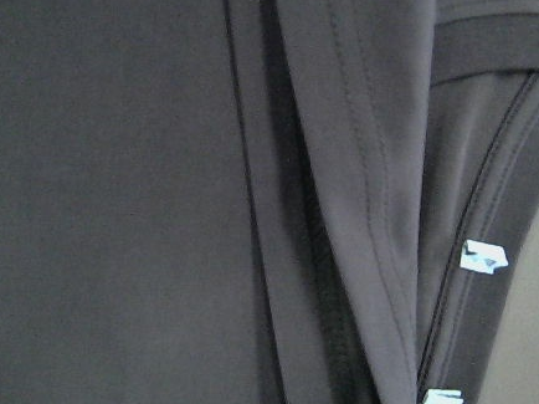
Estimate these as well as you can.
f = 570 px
Longest visible extent of the tag at <483, 257>? Report lengths in millimetres. Reply in plain English. -> I'd put the tag at <483, 257> at 15 mm.
How far off is the tag at <483, 257> from whoever took this picture? Report lengths in millimetres. Reply in plain English. -> Looks like 178 mm.
